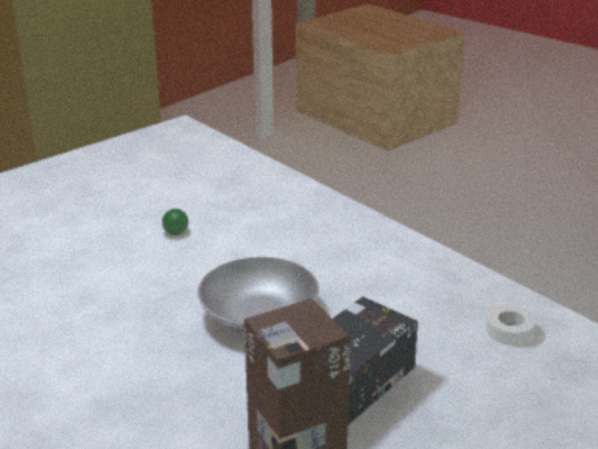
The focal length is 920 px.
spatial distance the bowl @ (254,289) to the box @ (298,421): 44 cm
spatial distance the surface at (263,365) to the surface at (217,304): 41 cm
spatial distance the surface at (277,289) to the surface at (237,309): 6 cm
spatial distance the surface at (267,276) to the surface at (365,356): 27 cm
